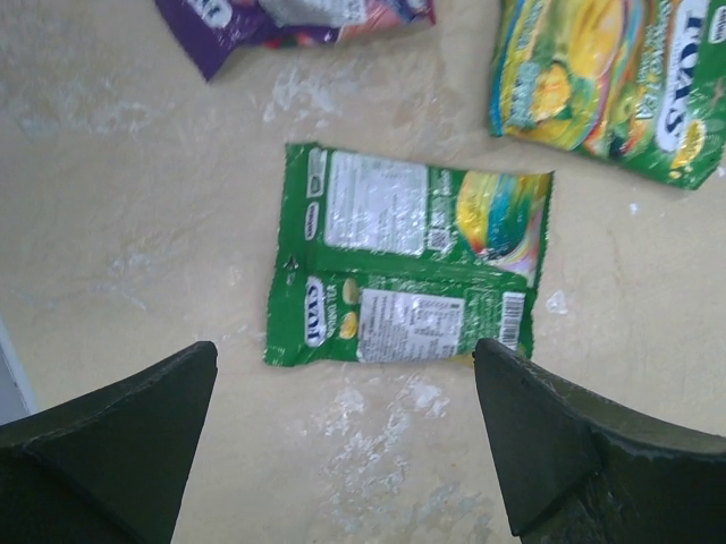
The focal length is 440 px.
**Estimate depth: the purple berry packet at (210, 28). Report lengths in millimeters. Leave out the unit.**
241

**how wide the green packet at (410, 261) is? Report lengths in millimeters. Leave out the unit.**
159

